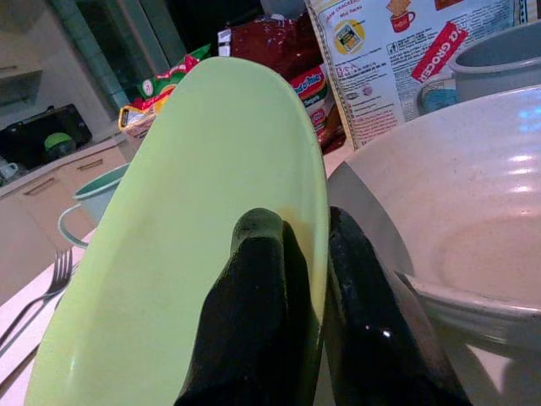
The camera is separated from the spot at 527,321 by 0.086 m.
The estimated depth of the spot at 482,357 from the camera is 0.134 m.
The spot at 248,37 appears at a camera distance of 0.396 m.
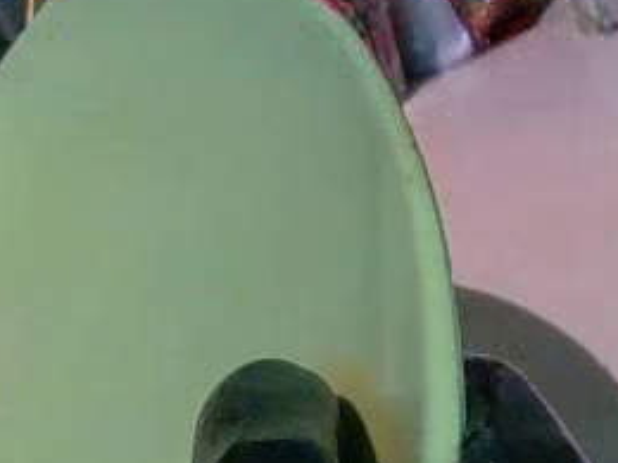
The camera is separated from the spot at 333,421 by 0.078 m.
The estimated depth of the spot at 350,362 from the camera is 0.112 m.
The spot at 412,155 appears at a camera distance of 0.097 m.
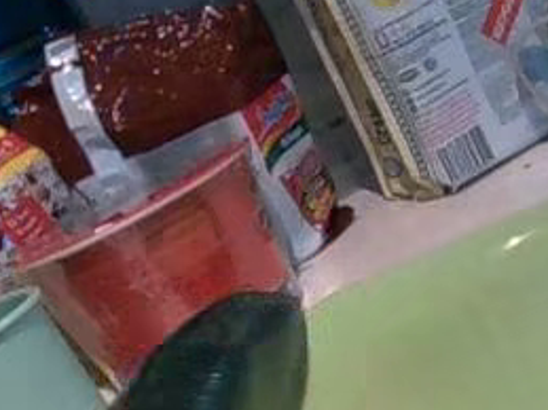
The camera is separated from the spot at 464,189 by 0.495 m.
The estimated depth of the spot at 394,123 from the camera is 0.490 m.
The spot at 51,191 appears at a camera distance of 0.517 m.
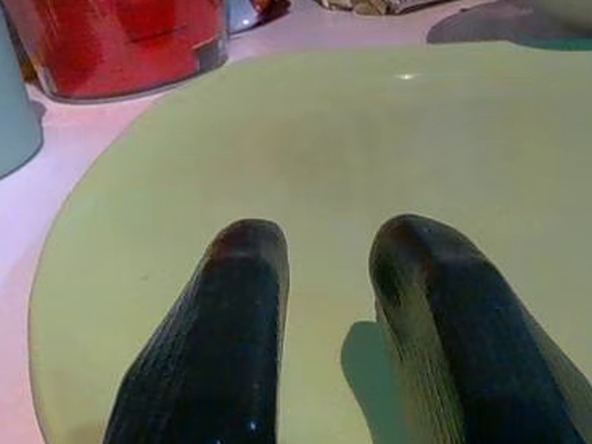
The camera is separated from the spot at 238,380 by 0.063 m.
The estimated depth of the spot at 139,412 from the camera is 0.063 m.
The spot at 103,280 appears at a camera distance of 0.170 m.
